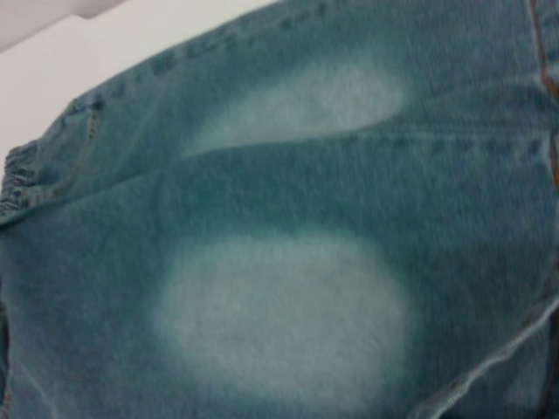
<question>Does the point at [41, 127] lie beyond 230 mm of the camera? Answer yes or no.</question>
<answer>Yes</answer>
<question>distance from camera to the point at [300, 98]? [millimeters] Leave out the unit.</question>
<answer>347</answer>
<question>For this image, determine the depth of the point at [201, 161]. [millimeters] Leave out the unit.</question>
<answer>347</answer>
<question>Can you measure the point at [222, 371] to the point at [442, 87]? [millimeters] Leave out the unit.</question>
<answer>201</answer>
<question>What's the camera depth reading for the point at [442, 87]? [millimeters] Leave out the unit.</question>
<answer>291</answer>
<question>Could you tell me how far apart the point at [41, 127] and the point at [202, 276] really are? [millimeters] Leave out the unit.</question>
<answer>302</answer>
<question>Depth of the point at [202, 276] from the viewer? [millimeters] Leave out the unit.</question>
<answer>335</answer>
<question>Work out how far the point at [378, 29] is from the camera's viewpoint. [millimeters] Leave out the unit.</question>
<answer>333</answer>
